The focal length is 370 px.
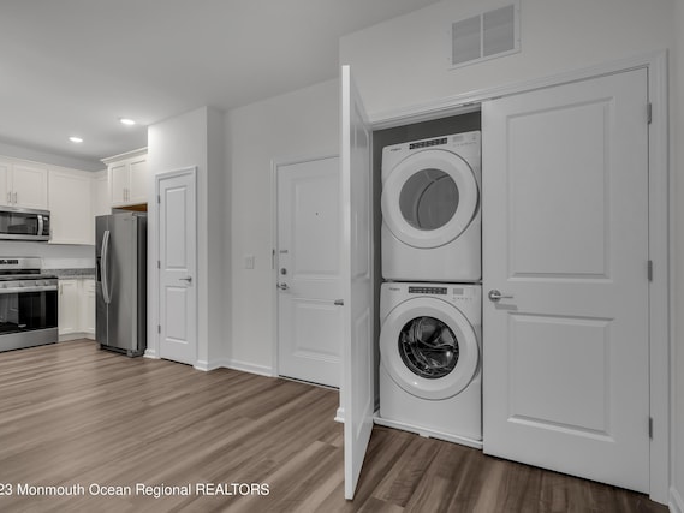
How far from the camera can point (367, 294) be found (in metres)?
2.24

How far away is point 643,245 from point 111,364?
4.55 m

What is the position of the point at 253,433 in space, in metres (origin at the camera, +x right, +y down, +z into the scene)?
(-0.55, 1.10, 2.34)

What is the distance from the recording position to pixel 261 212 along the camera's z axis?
3.56m

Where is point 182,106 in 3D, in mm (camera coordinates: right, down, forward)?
(-1568, -1477, 3709)

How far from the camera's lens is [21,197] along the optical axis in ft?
15.9

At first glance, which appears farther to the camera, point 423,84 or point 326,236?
point 326,236

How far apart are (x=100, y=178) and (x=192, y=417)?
4.42 m

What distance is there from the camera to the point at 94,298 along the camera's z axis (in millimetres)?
5230

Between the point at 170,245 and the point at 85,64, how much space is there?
5.79 ft

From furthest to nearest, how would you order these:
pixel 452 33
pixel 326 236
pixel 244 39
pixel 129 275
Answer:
pixel 129 275
pixel 326 236
pixel 244 39
pixel 452 33

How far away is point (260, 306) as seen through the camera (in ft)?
11.7

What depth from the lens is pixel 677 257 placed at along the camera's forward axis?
1523 millimetres

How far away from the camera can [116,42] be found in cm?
262

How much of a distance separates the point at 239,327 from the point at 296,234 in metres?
1.17

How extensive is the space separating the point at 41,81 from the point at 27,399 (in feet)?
8.45

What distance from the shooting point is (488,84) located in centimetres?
198

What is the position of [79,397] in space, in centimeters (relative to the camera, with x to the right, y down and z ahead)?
(-205, 110, 298)

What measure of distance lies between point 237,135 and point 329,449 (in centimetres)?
299

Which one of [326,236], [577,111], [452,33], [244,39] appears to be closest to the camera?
[577,111]

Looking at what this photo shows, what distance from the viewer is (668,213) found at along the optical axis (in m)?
1.57

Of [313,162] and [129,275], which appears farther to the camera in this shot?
[129,275]
